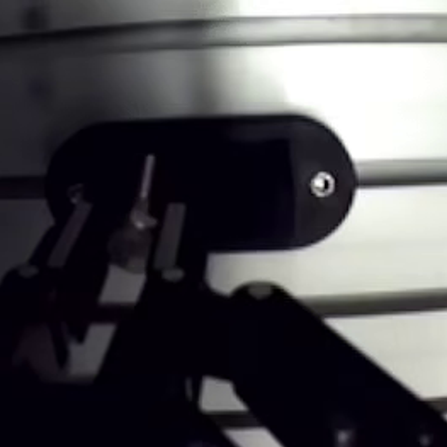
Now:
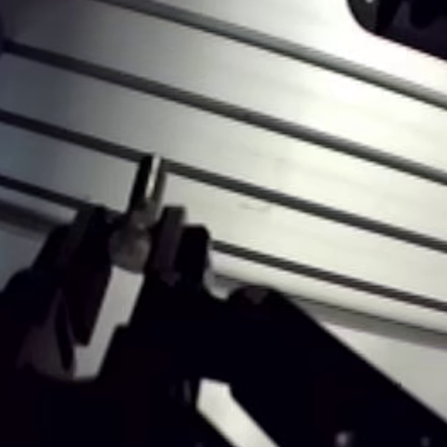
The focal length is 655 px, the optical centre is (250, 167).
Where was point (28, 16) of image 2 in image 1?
out of view
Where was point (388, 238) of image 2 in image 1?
out of view
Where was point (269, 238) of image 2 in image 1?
out of view
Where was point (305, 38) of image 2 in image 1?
hidden
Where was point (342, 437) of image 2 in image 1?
on the gripper
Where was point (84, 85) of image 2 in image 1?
out of view
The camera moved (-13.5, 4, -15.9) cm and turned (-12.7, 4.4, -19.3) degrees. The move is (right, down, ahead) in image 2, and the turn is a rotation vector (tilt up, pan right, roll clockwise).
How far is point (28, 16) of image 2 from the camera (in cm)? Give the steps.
In image 1: out of view, so can't triangulate
Depth ~ 38.7 cm
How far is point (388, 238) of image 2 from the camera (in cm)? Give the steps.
In image 1: out of view, so can't triangulate
Depth ~ 44.7 cm
